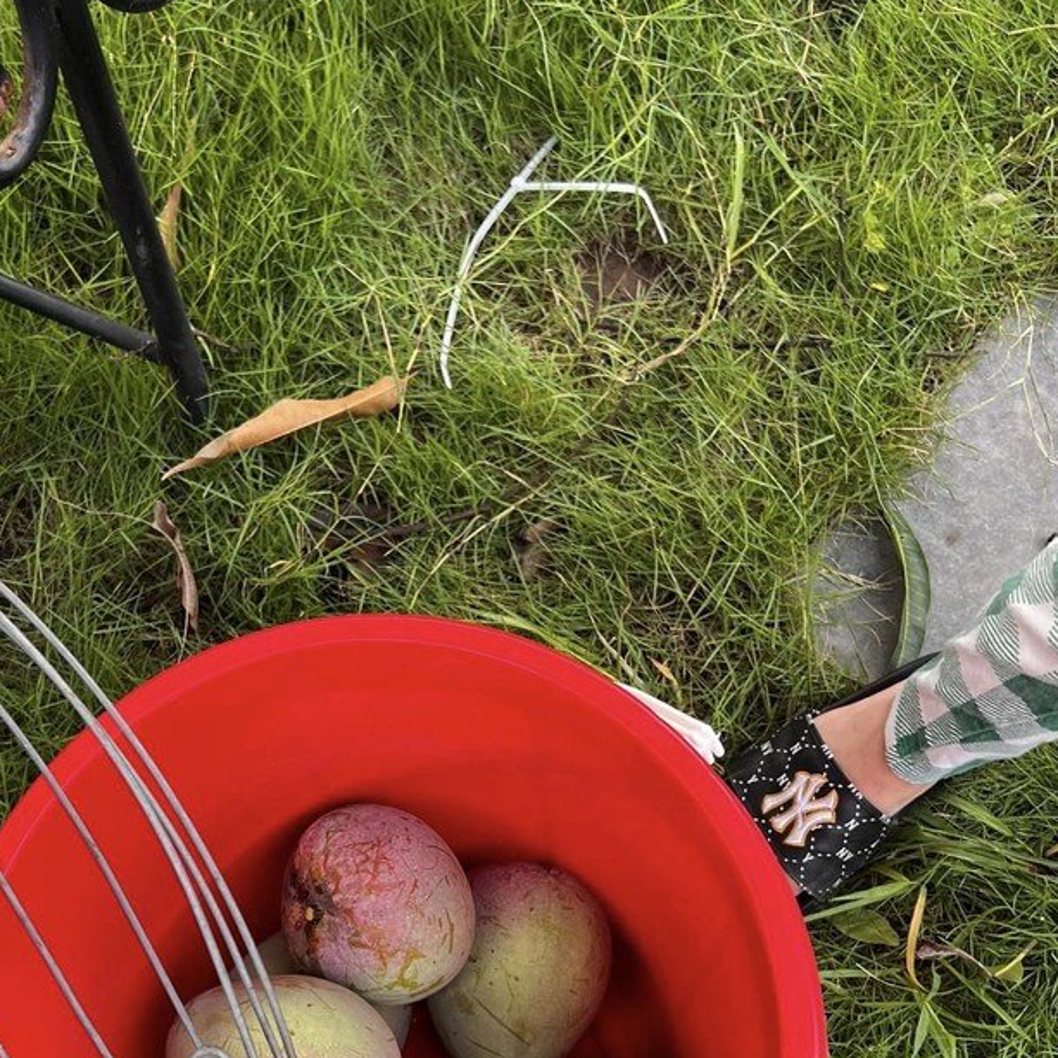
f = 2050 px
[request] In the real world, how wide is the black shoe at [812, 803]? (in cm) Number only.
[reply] 9.8
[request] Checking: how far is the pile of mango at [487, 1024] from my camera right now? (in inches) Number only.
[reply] 34.7
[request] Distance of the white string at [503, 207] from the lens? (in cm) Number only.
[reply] 108.4
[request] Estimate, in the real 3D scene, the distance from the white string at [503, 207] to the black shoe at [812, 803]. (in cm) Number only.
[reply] 35.5
